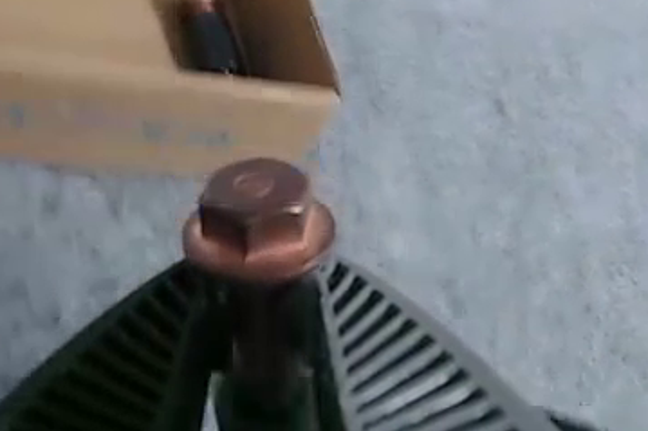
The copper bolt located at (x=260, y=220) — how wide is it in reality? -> 2.0 cm
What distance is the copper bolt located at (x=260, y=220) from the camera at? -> 11.4 cm
